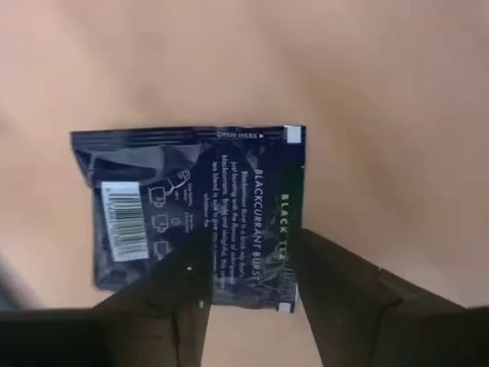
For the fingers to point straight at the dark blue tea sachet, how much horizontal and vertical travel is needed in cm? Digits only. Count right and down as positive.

[-2, -1]

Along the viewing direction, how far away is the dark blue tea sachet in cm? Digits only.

9

